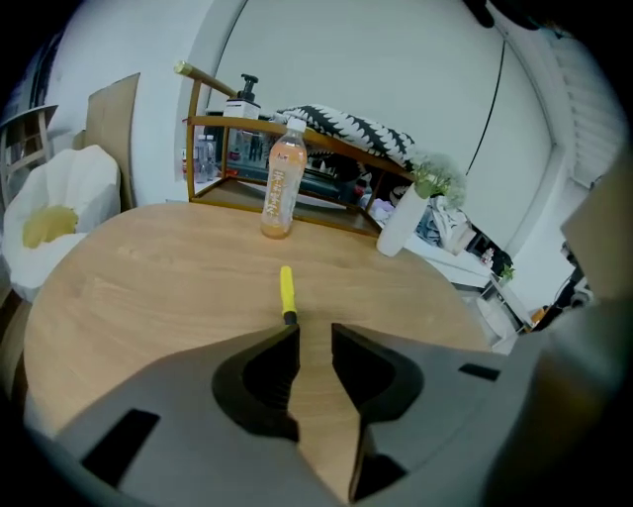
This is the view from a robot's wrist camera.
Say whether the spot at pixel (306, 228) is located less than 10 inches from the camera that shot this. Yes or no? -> no
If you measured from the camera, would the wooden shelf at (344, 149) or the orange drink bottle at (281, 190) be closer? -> the orange drink bottle
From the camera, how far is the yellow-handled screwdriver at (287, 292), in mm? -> 193 millimetres
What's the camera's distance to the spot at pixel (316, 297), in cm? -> 21.7 centimetres
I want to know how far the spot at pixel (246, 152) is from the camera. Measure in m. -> 1.030 metres
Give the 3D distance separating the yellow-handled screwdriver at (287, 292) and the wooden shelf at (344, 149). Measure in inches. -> 13.1 inches
